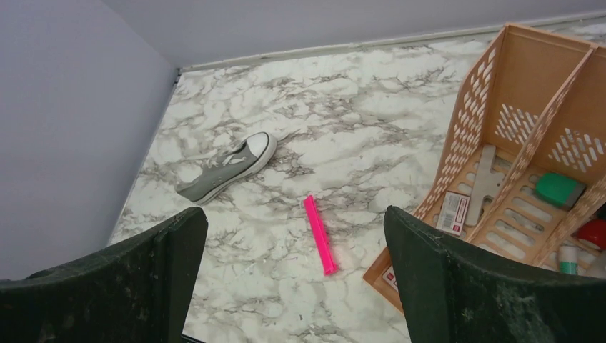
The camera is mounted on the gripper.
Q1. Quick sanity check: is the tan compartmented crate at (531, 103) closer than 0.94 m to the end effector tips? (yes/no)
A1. yes

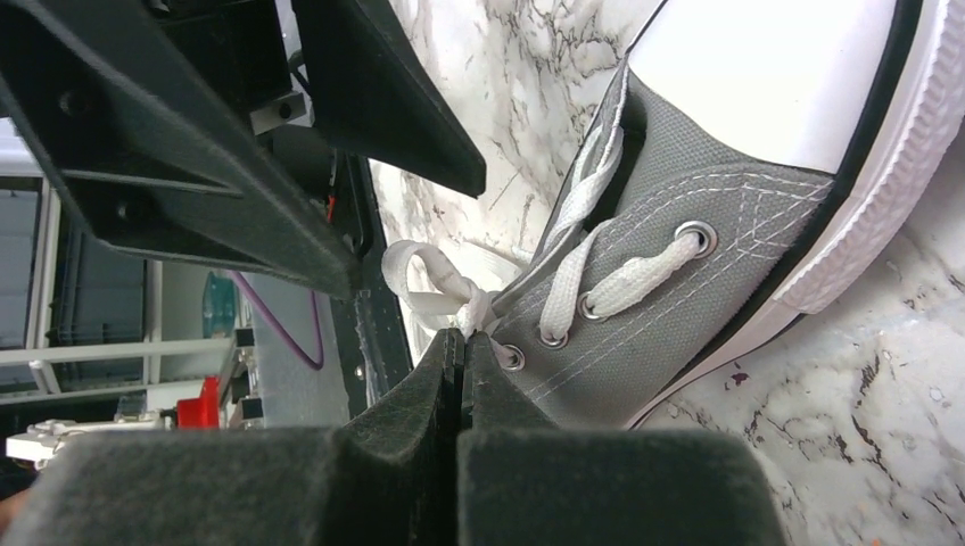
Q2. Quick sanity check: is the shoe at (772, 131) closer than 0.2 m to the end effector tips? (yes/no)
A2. yes

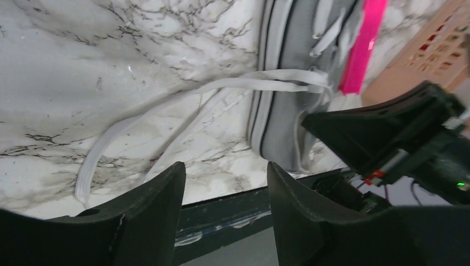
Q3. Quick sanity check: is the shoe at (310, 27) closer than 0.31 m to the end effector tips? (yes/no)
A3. yes

